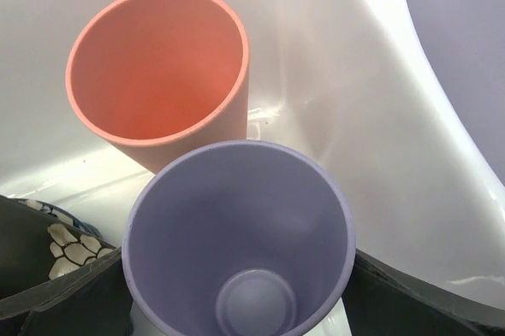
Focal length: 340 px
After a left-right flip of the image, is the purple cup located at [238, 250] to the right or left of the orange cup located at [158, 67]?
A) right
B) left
B)
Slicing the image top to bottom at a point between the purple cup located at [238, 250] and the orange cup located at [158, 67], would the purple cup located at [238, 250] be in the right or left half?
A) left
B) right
B)
